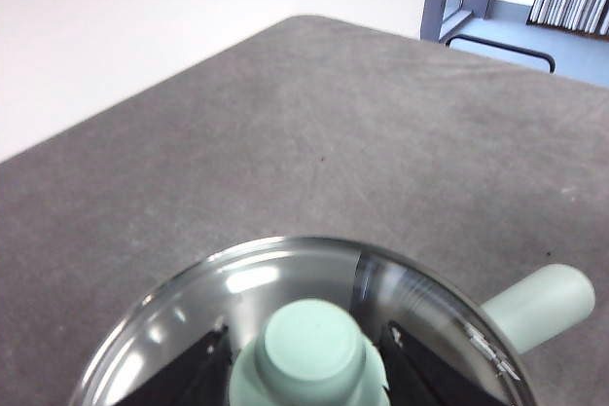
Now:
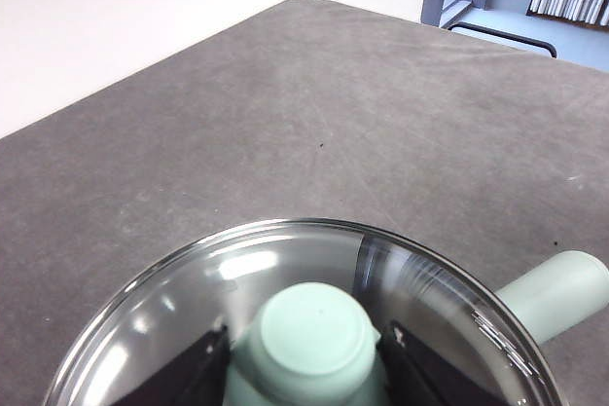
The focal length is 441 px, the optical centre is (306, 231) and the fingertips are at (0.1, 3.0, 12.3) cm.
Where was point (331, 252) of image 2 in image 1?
[330, 268]
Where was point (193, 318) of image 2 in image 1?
[200, 326]
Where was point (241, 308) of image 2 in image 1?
[246, 318]
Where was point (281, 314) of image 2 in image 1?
[282, 328]
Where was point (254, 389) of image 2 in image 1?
[259, 393]
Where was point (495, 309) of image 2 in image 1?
[482, 322]
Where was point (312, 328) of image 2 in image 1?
[310, 340]
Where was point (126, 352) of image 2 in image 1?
[142, 360]
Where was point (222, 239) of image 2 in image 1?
[229, 256]
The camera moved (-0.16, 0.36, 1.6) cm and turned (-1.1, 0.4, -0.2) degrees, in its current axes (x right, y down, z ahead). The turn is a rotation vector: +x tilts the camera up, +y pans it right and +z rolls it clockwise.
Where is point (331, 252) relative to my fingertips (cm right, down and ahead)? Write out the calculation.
In image 1: (330, 268)
Lens distortion: small
Without the rotation = (330, 268) rotated by (1.1, -0.4, 0.2) degrees = (327, 260)
Shift in y = 260 − 252 = 8 px, too small to triangulate
Depth ≈ 18.8 cm
Right of the camera = (x − centre x) × depth / focal length = (331 − 306) × 18.8 / 441 = 1.1 cm
Down from the camera = (y − centre y) × depth / focal length = (252 − 231) × 18.8 / 441 = 0.9 cm
From the fingertips = (right, down, depth) − fingertips = (1.1, 0.9, 18.8) − (0.1, 3.0, 12.3) = (1.0, -2.1, 6.5) cm
Is that point where the fingertips would close? no
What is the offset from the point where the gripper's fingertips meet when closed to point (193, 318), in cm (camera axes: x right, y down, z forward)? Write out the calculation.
In image 1: (200, 326)
Lens distortion: small
Without the rotation = (200, 326) rotated by (1.1, -0.4, 0.2) degrees = (197, 317)
Shift in x = 197 − 193 = 4 px, too small to triangulate
Depth ≈ 16.9 cm
Right of the camera = (x − centre x) × depth / focal length = (193 − 306) × 16.9 / 441 = -4.3 cm
Down from the camera = (y − centre y) × depth / focal length = (318 − 231) × 16.9 / 441 = 3.3 cm
From the fingertips = (right, down, depth) − fingertips = (-4.3, 3.3, 16.9) − (0.1, 3.0, 12.3) = (-4.4, 0.3, 4.6) cm
Is that point where the fingertips would close? no
